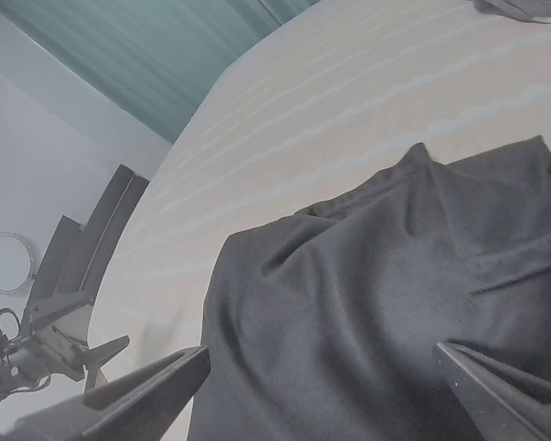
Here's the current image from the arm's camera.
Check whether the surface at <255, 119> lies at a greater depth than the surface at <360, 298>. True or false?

true

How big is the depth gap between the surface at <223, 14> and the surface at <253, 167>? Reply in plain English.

by 91.1cm

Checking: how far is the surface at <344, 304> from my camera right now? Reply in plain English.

I'd say 12.5cm.

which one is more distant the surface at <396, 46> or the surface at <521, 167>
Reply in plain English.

That would be the surface at <396, 46>.

